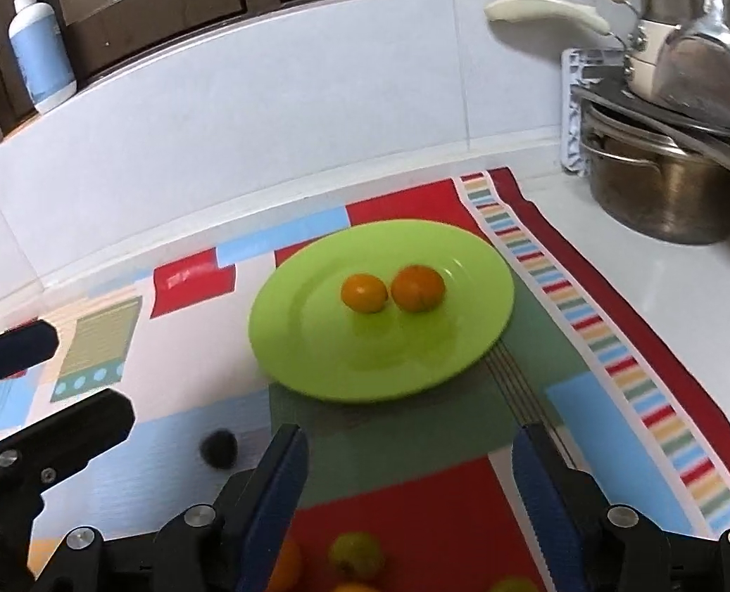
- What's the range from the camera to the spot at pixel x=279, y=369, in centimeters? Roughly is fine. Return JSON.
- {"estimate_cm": 31}
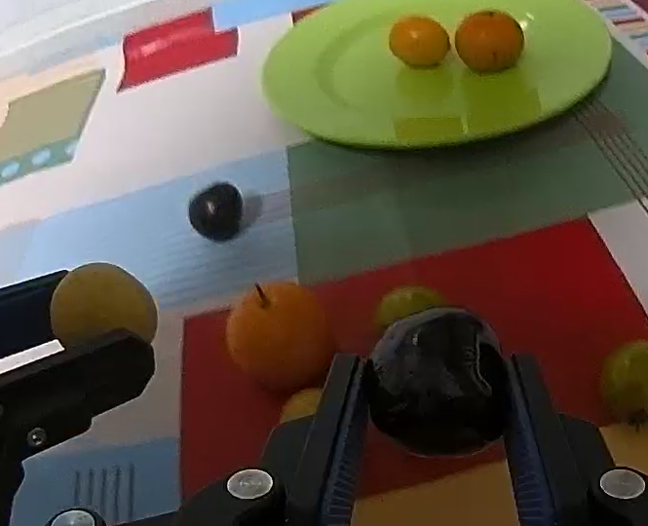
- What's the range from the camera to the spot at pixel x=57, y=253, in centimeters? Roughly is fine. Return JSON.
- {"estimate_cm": 33}
